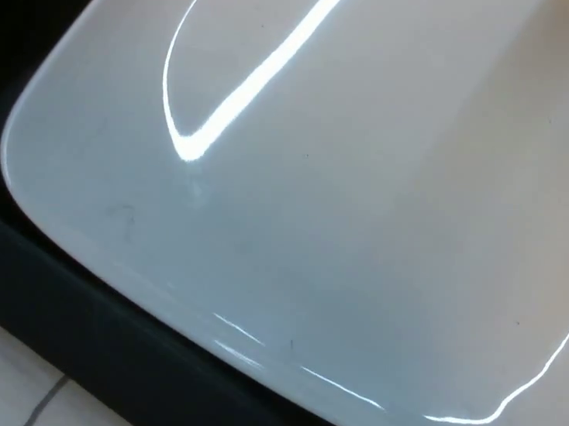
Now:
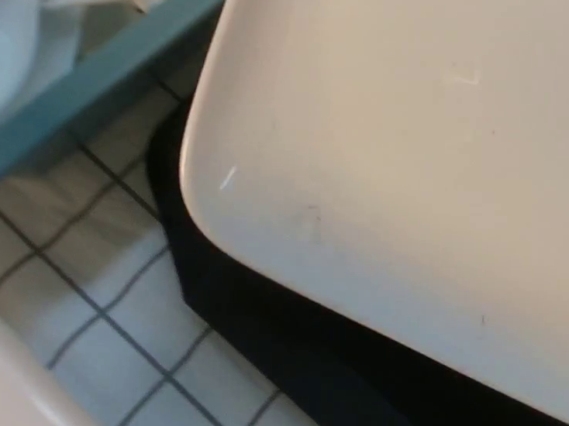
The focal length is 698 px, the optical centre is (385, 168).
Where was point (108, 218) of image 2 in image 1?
out of view
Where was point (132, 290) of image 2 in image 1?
out of view
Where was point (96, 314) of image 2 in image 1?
out of view
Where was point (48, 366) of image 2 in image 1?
out of view
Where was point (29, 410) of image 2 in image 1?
out of view
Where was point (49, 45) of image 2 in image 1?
out of view
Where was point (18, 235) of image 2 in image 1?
out of view
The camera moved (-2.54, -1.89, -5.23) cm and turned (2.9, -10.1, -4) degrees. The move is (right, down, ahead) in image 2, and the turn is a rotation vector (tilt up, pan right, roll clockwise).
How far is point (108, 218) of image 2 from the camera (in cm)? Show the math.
In image 1: out of view, so can't triangulate
Depth by eye: about 31.7 cm
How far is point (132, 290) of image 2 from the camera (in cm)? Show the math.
In image 1: out of view, so can't triangulate
Depth by eye: about 30.9 cm
